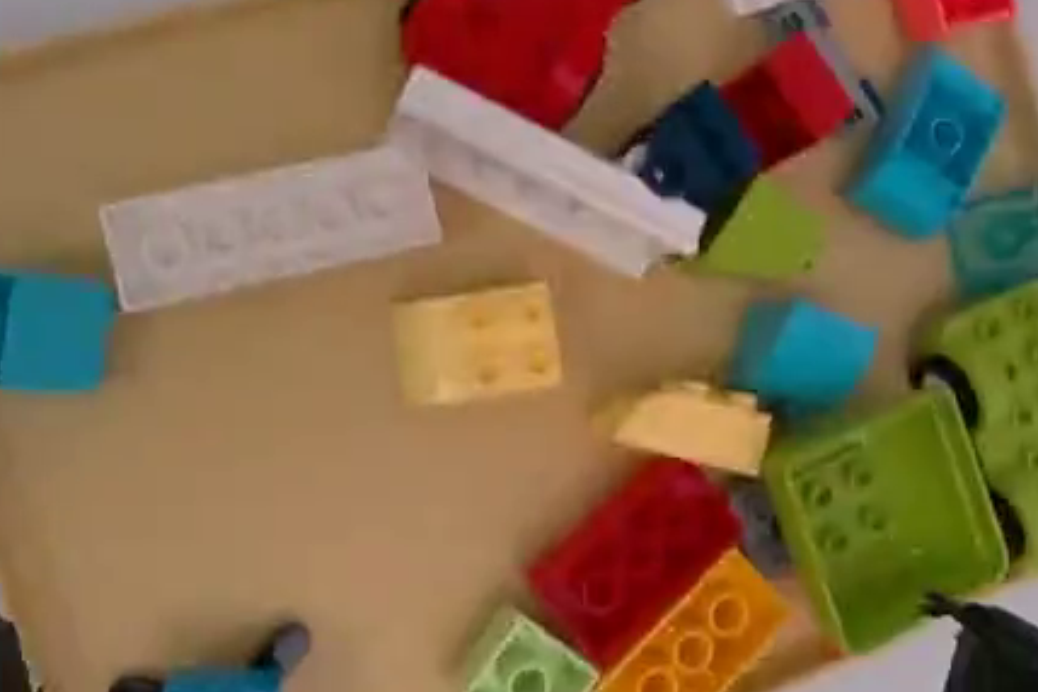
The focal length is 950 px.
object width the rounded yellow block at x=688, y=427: 2 centimetres
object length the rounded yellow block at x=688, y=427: 5 centimetres
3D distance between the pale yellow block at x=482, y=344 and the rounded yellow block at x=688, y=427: 7 centimetres
